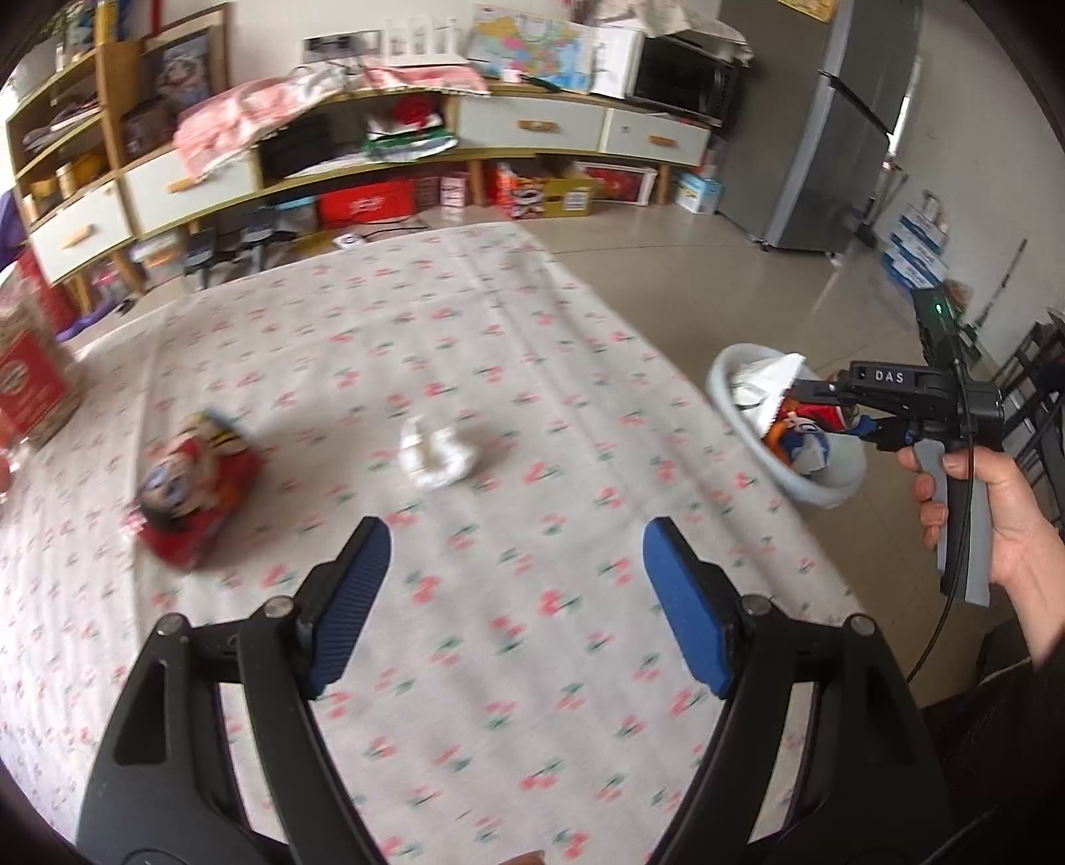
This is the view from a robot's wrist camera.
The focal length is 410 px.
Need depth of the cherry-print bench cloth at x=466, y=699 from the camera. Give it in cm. 15.3 centimeters.
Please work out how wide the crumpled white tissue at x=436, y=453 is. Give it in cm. 4.4 centimeters.
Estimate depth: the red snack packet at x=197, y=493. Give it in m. 0.156 meters.
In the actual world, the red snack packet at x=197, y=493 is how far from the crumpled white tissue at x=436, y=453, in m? 0.132 meters.
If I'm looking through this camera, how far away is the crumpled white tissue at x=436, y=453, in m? 0.216 meters.
